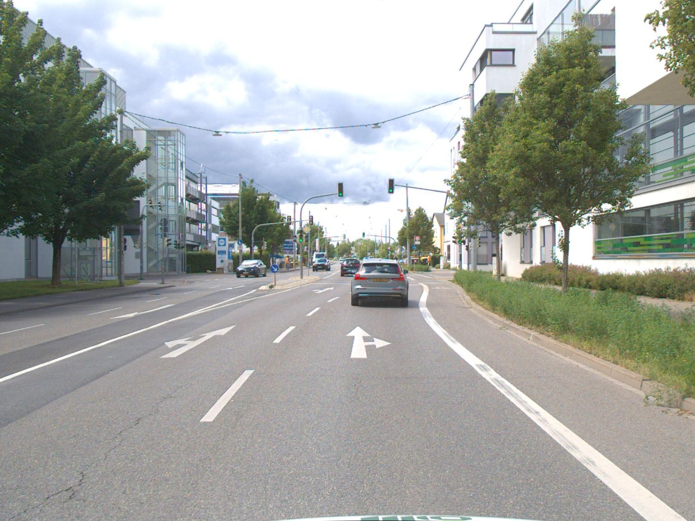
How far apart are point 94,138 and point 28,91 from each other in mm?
3853

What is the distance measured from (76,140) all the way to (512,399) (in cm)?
3334

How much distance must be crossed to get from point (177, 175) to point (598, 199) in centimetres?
6051

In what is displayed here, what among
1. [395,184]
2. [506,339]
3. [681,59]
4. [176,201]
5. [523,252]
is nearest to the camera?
[681,59]

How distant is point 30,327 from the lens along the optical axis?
17546 mm

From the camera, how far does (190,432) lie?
6276 millimetres

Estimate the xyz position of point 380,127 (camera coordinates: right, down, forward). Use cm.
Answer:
(194, -743, 4103)

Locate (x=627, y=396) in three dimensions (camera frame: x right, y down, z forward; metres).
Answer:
(3.22, 1.49, 7.94)

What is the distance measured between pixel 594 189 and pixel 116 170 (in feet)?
82.7

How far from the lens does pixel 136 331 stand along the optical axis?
50.2 feet

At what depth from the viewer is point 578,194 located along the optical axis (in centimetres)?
1793

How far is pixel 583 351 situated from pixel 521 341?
244 centimetres

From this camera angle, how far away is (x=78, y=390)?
849cm

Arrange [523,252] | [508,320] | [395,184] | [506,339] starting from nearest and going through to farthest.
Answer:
1. [506,339]
2. [508,320]
3. [395,184]
4. [523,252]

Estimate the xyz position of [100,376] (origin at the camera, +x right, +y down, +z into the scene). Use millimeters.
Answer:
(-3195, 1440, 9277)

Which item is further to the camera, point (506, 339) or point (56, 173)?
point (56, 173)

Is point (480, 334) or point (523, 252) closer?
point (480, 334)

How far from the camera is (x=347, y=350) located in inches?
460

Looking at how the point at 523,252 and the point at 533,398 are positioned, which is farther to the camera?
the point at 523,252

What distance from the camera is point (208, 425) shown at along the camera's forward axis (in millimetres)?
6511

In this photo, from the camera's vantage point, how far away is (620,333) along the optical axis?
997 centimetres

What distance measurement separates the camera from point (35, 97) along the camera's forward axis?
32.1 metres

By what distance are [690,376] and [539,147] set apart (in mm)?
9482
